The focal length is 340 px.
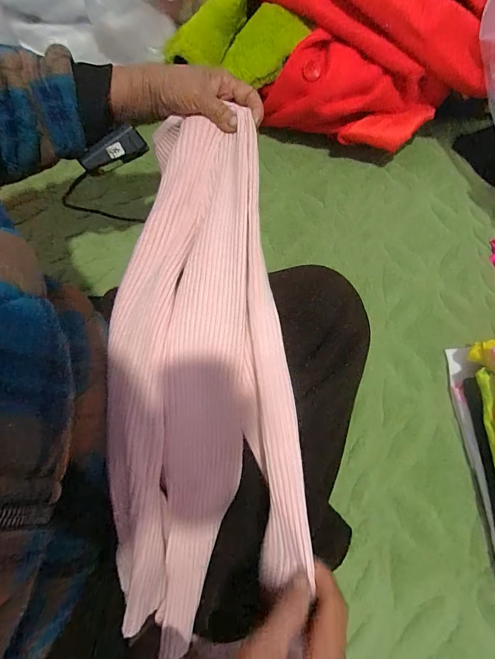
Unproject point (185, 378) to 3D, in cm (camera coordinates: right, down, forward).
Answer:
(-5.0, 3.8, 30.5)

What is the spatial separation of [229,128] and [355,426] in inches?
14.74

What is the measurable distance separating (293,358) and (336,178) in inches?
14.77

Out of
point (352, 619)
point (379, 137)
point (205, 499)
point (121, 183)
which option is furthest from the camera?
point (121, 183)

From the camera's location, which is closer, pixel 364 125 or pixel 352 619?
pixel 352 619

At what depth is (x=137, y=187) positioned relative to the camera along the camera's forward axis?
0.598 metres

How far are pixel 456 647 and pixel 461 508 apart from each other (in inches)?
4.69

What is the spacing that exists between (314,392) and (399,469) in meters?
0.148

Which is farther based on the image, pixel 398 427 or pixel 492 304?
pixel 492 304

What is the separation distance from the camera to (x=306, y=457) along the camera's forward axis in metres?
0.388

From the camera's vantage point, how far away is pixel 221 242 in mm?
316

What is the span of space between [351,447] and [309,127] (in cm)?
50.1

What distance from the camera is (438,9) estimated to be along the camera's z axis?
0.386m

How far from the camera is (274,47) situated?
0.469 meters

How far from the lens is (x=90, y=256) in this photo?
53.8 centimetres

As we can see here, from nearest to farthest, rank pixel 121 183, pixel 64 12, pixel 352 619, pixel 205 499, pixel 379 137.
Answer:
pixel 205 499 < pixel 352 619 < pixel 64 12 < pixel 379 137 < pixel 121 183

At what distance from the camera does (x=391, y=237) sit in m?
0.513

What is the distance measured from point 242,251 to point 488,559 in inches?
16.58

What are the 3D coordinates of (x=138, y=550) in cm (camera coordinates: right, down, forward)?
(-8.6, 17.6, 31.9)

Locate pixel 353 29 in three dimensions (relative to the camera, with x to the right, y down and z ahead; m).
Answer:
(0.151, -0.425, 0.417)

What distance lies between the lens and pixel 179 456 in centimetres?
32.4

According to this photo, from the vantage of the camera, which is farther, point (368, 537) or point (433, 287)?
point (433, 287)

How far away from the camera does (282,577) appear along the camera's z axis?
0.285 m
